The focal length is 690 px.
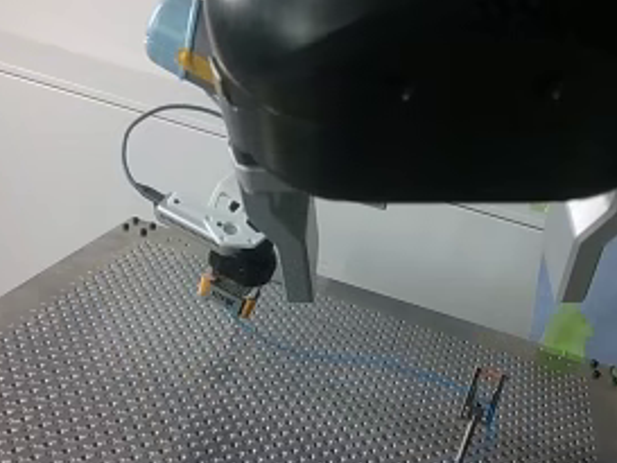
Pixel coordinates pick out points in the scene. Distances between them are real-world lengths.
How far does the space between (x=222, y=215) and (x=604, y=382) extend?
2.126ft

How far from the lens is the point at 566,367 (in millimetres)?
992

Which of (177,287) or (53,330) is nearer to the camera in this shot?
(53,330)

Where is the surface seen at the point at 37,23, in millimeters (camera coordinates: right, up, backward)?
(-691, 532, -1882)

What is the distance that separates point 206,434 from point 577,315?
1.994 ft

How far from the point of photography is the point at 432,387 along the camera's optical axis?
0.885 metres

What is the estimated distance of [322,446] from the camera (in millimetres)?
749

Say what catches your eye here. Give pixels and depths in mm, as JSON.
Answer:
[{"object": "thin post", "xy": [459, 455], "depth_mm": 683}]

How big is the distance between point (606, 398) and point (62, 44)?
158.9cm

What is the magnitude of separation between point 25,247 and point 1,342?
114.7cm

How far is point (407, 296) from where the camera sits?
158.2cm

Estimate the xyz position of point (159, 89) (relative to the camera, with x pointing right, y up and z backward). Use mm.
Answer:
(-358, 344, -1738)

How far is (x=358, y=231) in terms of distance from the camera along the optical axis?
1.558 metres

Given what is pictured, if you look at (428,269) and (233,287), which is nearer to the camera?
(233,287)

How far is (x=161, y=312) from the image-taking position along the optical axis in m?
0.935

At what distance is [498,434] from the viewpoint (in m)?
0.815

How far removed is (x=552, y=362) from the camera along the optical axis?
0.995 metres
